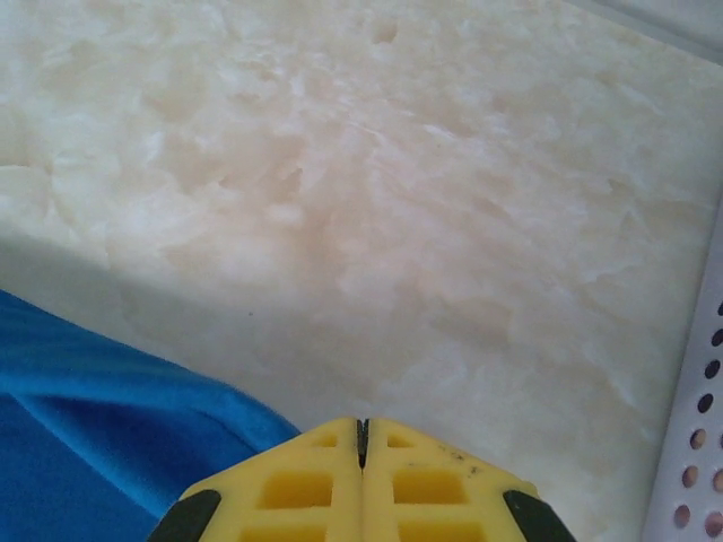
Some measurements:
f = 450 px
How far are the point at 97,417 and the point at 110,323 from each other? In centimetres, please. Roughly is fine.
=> around 6 centimetres
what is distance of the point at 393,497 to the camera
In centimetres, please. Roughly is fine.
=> around 6 centimetres
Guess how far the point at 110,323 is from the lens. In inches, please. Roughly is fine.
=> around 8 inches
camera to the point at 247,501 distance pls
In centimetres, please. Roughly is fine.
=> around 6 centimetres
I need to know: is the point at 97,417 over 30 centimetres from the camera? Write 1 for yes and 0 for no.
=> 0
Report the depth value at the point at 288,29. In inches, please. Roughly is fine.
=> around 10 inches
